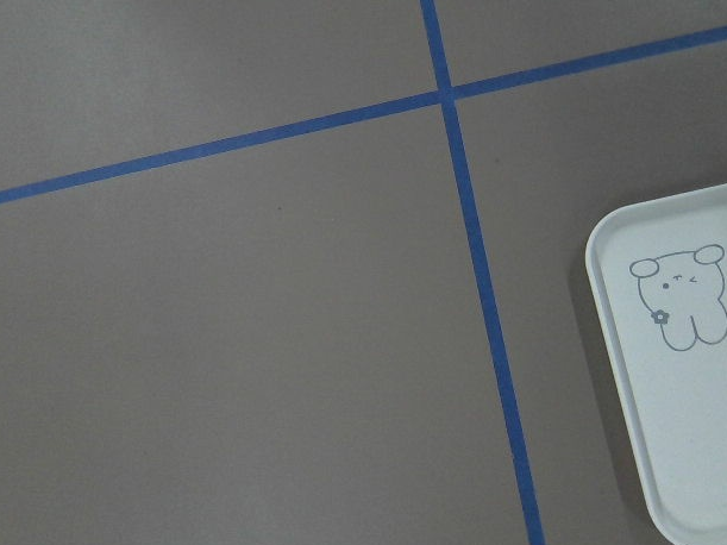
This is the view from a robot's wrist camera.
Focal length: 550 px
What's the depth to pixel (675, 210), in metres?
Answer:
Approximately 0.362 m
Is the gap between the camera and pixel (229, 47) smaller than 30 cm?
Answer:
No
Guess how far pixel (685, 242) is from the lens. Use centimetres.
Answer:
Approximately 36.0 cm
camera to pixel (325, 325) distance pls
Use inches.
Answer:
Approximately 15.4 in
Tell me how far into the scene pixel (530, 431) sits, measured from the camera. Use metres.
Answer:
Approximately 0.364 m
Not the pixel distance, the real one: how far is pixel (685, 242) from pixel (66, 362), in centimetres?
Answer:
Approximately 44.7 cm
